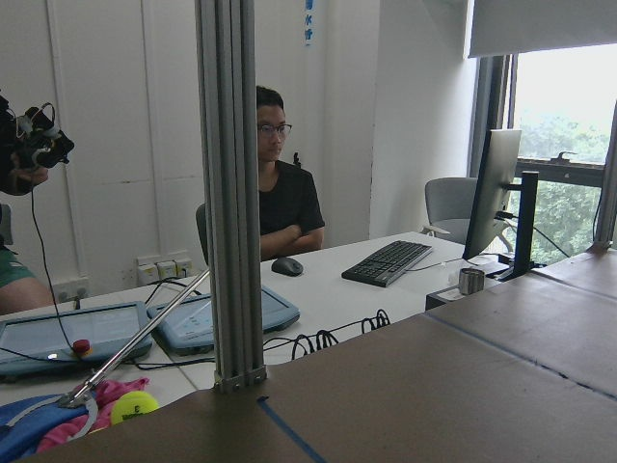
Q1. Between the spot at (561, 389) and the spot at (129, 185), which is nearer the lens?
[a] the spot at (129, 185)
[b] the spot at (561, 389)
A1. b

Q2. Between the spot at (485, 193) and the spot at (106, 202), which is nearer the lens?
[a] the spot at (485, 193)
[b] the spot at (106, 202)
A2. a

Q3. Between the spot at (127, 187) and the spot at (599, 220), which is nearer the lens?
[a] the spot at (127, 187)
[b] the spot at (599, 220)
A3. b

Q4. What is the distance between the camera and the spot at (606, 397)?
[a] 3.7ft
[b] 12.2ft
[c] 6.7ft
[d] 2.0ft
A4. d

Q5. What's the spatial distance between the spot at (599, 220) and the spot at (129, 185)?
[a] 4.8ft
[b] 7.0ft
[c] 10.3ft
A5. b

